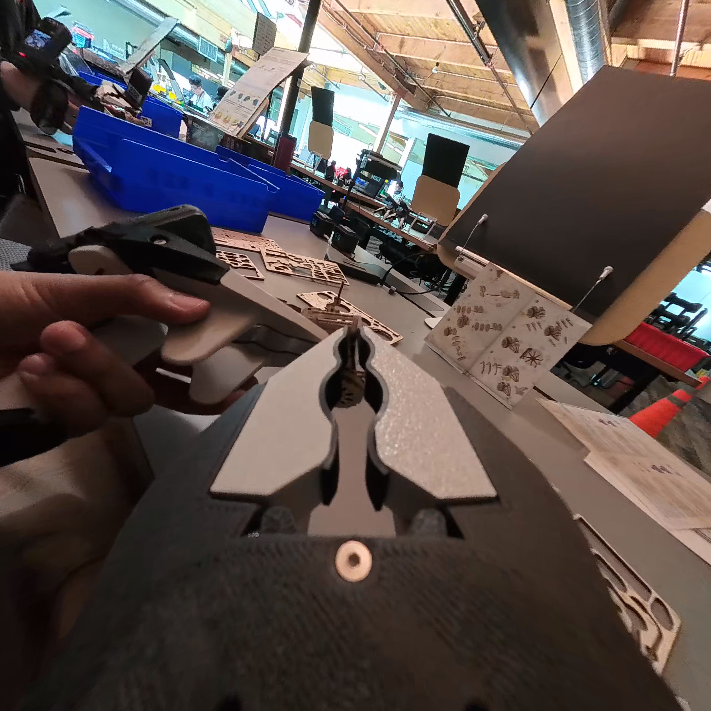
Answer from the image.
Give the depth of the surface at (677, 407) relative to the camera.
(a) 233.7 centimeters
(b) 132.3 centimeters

a

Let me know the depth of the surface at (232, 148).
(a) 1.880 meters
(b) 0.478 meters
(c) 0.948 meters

c

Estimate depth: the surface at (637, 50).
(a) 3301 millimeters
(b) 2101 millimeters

a

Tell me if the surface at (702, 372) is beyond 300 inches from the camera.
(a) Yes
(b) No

b

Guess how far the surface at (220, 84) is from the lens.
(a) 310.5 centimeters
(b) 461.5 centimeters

b

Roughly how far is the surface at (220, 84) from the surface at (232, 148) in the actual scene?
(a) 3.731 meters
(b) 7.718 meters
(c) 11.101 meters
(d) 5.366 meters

d

